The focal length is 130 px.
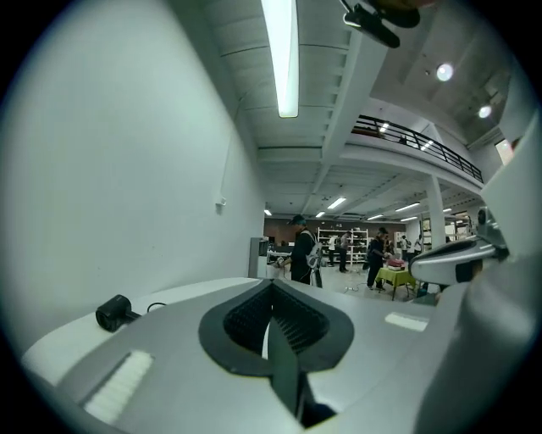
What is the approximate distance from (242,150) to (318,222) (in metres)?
4.076

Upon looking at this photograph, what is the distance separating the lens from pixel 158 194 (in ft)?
1.588

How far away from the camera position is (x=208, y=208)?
90.6 centimetres

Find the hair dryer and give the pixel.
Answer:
(115, 312)

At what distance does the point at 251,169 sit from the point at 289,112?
1033mm

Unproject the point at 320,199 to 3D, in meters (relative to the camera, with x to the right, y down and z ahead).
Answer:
(1.707, -0.557, 4.037)

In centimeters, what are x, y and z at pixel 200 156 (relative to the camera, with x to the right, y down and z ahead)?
(-46.7, -40.7, 75.5)

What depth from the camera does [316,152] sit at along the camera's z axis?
2095 millimetres

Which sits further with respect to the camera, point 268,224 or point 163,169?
point 268,224

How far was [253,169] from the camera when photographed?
80.42 inches

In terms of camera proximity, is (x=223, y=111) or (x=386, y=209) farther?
(x=386, y=209)

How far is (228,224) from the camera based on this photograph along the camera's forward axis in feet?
4.083

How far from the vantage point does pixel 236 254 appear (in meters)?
1.471

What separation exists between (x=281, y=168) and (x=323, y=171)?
0.992 metres

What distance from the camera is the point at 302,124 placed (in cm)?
156.6

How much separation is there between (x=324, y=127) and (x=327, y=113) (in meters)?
0.269

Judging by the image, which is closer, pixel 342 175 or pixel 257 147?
pixel 257 147

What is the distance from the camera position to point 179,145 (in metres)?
0.562

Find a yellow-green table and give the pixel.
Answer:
(394,275)
